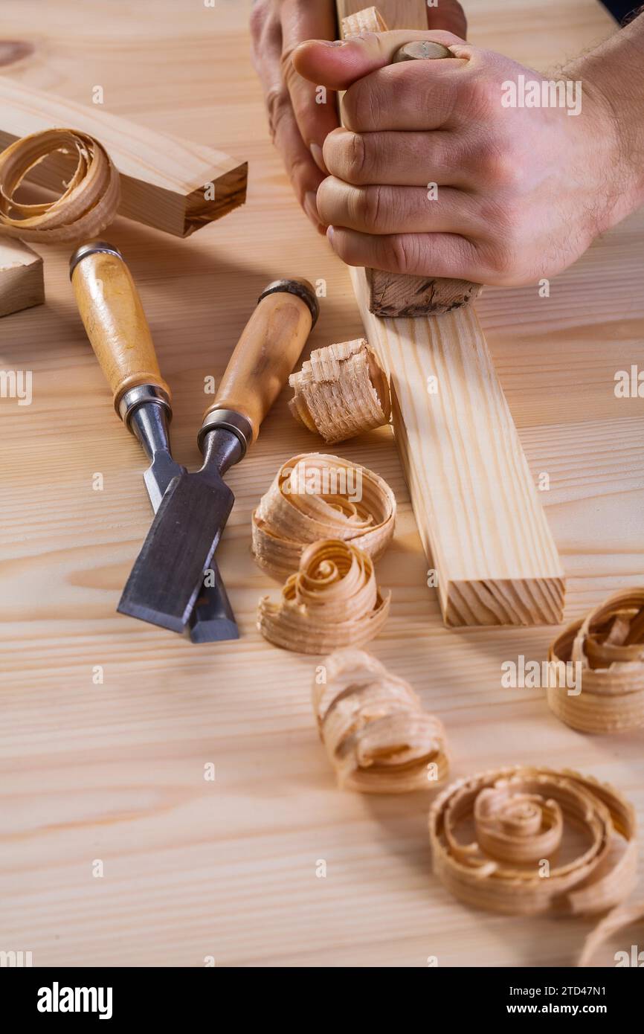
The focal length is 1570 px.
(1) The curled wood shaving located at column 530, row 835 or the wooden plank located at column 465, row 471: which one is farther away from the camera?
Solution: the wooden plank
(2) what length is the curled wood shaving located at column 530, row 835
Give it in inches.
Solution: 3.2 in
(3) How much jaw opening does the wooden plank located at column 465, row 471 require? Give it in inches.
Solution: 2.2 in
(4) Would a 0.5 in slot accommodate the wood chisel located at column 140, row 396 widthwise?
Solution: nope
